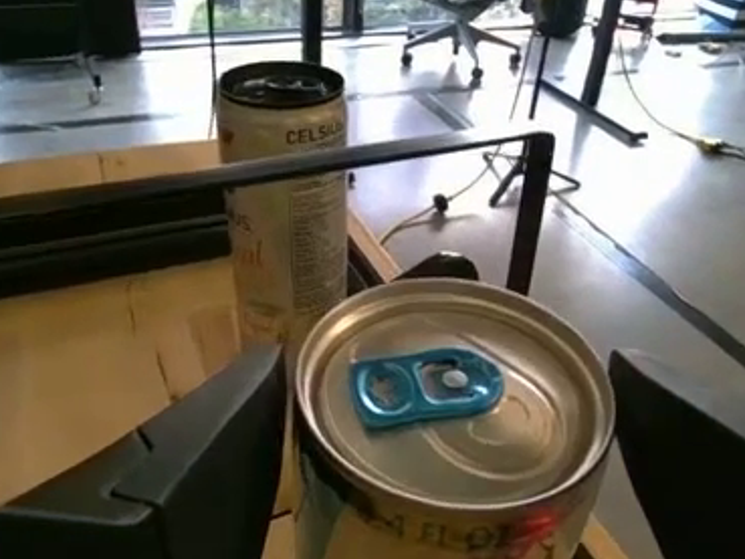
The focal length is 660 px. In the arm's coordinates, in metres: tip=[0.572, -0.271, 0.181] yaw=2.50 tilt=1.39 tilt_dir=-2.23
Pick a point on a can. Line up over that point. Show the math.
Can: pixel (455, 400)
Spot straight below the gripper: (464, 373)
Offset right in the picture: about -0.003 m
Offset up in the picture: about -0.011 m
Picture right, in the arm's axes = (cos(yaw), sin(yaw)) = (cos(2.50), sin(2.50)) = (-0.801, 0.598)
Picture up, in the arm's axes = (-sin(yaw), cos(yaw)) = (-0.598, -0.801)
Move = offset right * picture right + offset up * picture up = -0.003 * (-0.801, 0.598) + (-0.011) * (-0.598, -0.801) = (0.009, 0.007) m
Goal = tip + move = (0.572, -0.271) + (0.009, 0.007) = (0.581, -0.264) m
Length of the move = sqrt(0.009^2 + 0.007^2) = 0.011 m
Lined up before the move (within 0.02 m)? 0.011 < 0.02, so yes
